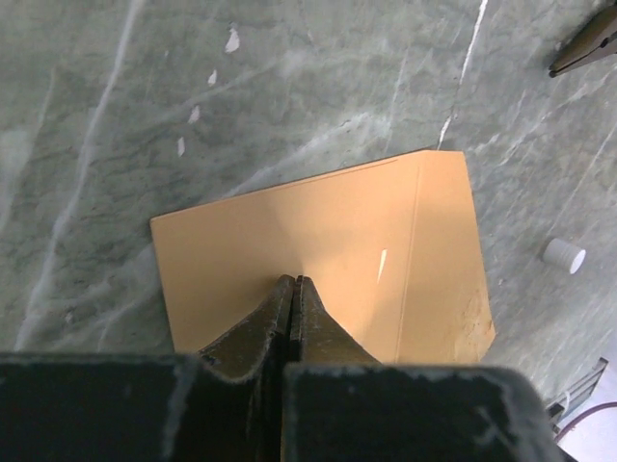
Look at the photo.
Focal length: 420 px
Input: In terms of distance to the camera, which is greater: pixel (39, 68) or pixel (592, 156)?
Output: Pixel (592, 156)
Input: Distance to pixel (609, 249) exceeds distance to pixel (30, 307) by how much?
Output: 30.7 cm
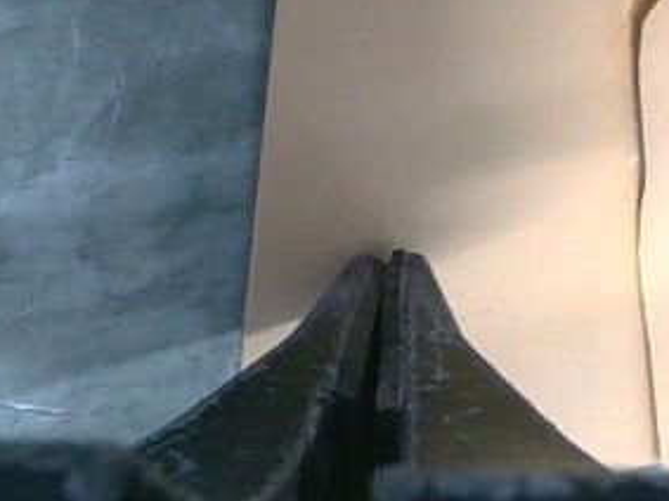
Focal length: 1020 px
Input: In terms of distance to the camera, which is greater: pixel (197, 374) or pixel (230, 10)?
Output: Pixel (197, 374)
